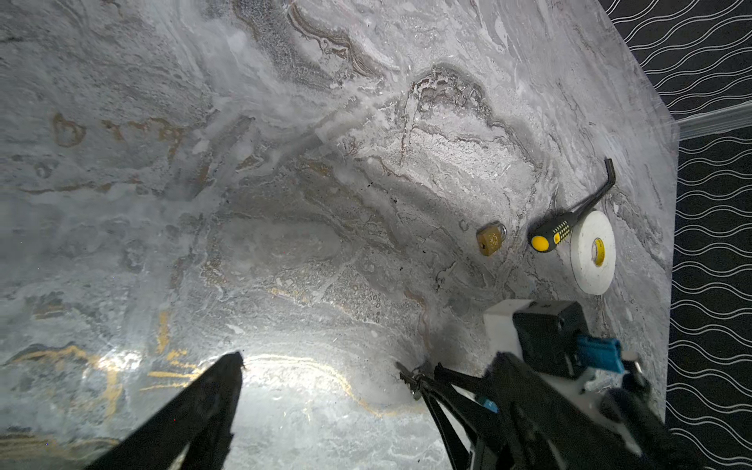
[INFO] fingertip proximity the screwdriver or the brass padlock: The brass padlock
